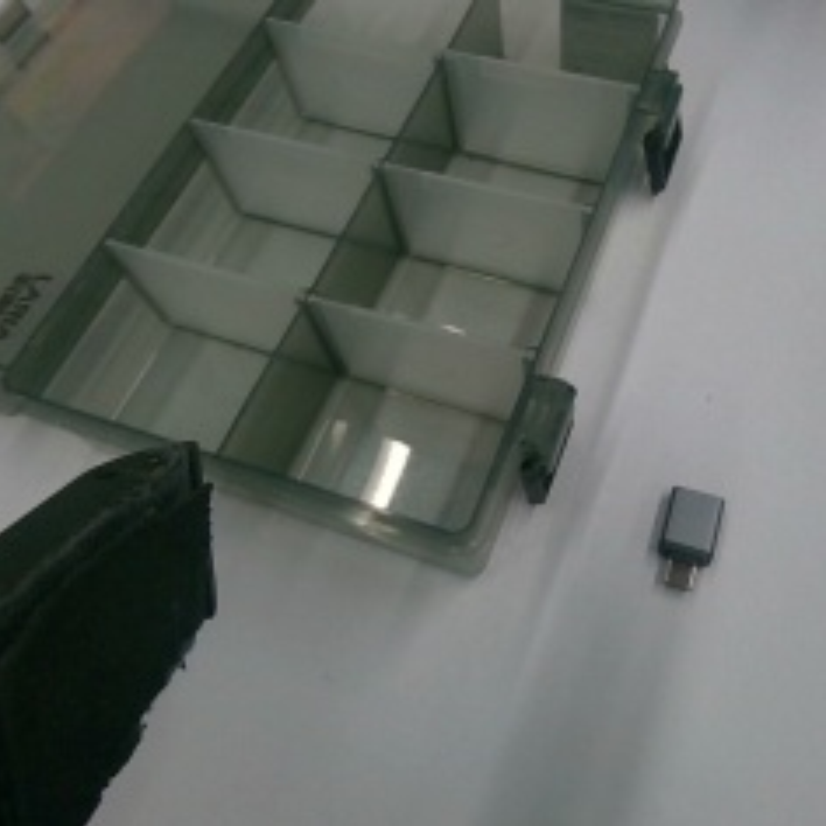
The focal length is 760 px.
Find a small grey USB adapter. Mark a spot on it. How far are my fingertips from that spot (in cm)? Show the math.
Where the fingertips would meet: at (575, 470), depth ~ 11.4 cm
Small grey USB adapter: at (694, 509), depth ~ 20.5 cm
Forward = object depth - fingertip depth = 20.5 - 11.4 = 9.1 cm
Right of the fingertips ~ 4.0 cm
Down from the fingertips ~ 1.7 cm
Straight-line distance = sqrt(forward**2 + right**2 + down**2) = sqrt(9.1**2 + 4.0**2 + 1.7**2) = 10.1 cm
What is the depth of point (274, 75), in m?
0.271
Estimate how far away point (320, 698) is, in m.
0.198
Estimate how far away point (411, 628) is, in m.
0.204
